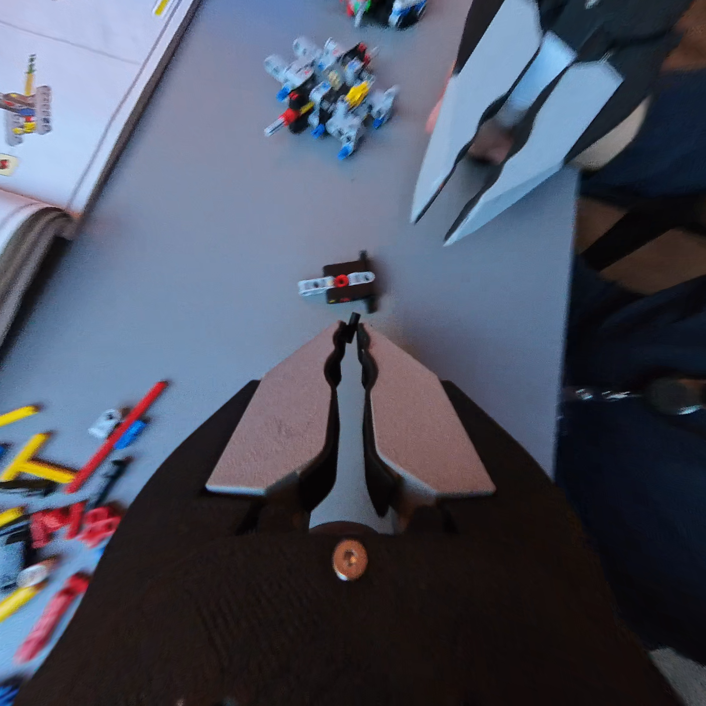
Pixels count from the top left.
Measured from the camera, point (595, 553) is 262 millimetres away.
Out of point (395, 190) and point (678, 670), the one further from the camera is point (678, 670).
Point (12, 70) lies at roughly 192 millimetres from the camera.
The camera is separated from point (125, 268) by 178 millimetres.
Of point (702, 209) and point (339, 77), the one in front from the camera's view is point (339, 77).
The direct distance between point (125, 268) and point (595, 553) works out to 427 millimetres.
